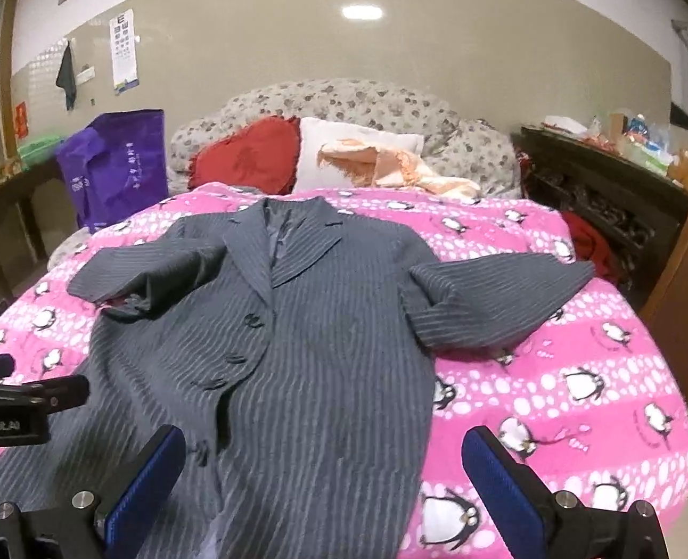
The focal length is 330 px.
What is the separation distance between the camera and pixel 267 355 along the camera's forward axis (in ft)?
1.082

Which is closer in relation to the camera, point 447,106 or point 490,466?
point 490,466

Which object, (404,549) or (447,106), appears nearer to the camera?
(404,549)

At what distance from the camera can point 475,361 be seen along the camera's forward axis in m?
0.356

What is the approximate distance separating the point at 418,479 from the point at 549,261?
0.462m

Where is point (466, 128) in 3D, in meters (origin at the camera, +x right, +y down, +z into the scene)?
(0.453, -0.573, 1.074)

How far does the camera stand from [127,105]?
1340mm

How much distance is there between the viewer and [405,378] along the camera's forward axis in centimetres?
30.1

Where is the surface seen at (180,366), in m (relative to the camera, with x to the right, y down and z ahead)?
(-0.159, 0.081, 0.283)

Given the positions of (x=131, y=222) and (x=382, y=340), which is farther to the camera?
(x=131, y=222)

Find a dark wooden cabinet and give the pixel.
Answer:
(609,192)

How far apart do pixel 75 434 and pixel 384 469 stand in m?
0.285

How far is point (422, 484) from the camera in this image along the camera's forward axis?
22.2 centimetres

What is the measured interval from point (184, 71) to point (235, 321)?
1541mm

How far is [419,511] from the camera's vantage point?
201 millimetres

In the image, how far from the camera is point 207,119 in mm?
1176

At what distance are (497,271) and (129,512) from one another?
0.507m

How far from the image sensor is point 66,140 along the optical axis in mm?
617
